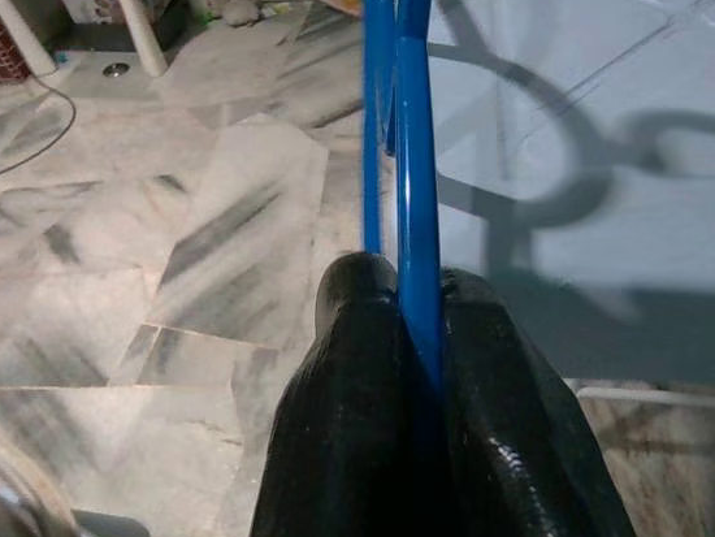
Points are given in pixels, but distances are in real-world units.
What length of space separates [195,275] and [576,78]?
99.8cm

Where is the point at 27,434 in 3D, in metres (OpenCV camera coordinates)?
(-0.556, 0.280, 0.905)

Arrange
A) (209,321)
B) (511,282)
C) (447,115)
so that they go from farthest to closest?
1. (209,321)
2. (447,115)
3. (511,282)

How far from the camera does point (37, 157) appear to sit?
55.57 inches

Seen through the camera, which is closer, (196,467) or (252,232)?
(196,467)

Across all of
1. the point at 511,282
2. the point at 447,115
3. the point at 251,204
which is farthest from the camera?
the point at 251,204

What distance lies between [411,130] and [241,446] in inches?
33.47

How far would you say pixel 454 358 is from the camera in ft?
0.22

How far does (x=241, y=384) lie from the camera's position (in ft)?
3.04

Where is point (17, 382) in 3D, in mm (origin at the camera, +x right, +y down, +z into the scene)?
(-617, 207, 972)

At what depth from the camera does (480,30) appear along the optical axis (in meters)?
0.21

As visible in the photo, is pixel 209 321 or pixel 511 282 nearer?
pixel 511 282

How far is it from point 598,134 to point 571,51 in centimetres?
5.1

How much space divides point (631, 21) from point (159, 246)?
1.09m

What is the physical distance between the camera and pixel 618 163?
0.16 meters

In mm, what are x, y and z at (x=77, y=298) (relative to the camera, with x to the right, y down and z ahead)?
(-571, 61, 1083)

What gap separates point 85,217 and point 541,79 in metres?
1.27

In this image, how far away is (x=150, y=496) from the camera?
824 mm

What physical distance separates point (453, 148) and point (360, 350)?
11.4cm

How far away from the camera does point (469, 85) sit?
7.29 inches

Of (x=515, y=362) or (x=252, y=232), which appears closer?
(x=515, y=362)

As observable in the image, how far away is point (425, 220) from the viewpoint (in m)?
0.08

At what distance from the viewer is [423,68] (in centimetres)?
10.1
